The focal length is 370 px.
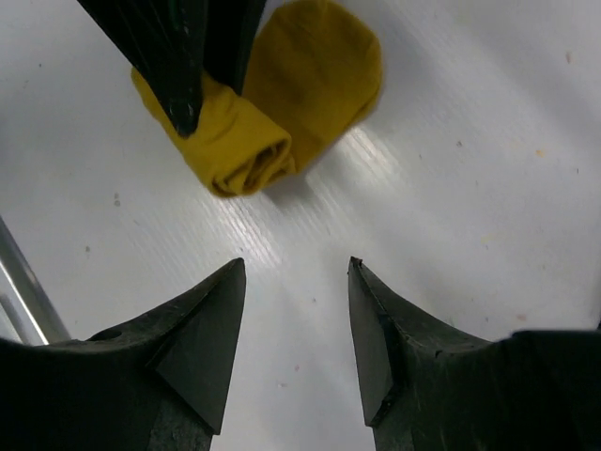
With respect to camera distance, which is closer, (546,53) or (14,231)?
(546,53)

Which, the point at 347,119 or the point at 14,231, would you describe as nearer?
the point at 347,119

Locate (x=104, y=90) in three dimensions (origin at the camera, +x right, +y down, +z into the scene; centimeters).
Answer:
(-14.2, -9.3, 25.5)

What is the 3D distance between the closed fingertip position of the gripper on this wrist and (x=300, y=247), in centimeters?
7.8

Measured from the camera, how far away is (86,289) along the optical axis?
25.2 cm

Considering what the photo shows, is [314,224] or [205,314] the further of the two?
[314,224]

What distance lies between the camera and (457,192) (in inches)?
8.36

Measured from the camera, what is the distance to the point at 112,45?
256 mm

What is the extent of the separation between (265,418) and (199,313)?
0.545 ft

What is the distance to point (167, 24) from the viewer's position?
14.0 cm

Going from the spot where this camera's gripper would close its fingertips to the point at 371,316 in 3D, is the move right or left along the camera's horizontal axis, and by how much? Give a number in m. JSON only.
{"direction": "right", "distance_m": 0.021}

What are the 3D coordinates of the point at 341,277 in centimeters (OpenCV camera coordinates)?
(2.0, 3.2, 22.2)

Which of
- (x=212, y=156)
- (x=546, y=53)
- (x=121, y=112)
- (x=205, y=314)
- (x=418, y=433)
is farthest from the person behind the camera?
(x=121, y=112)

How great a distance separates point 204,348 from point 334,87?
17.3 cm

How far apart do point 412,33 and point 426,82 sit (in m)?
0.031

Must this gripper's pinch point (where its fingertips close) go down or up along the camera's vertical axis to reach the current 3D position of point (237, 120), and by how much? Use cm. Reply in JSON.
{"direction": "up", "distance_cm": 6.4}

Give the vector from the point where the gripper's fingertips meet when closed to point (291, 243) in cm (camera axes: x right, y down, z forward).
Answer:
(-0.5, -0.6, 7.9)

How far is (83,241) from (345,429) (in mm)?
212

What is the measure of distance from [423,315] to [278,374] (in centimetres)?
16.0

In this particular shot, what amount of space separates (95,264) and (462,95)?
260 millimetres

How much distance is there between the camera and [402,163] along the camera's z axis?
0.218 metres

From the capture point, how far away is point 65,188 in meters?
0.258

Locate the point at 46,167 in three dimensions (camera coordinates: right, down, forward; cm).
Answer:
(-18.7, -4.0, 26.1)

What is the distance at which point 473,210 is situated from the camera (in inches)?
8.28

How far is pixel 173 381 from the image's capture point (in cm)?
7.4

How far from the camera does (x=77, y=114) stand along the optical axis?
25.8cm

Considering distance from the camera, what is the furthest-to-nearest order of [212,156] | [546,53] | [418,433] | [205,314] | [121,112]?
[121,112], [546,53], [212,156], [205,314], [418,433]
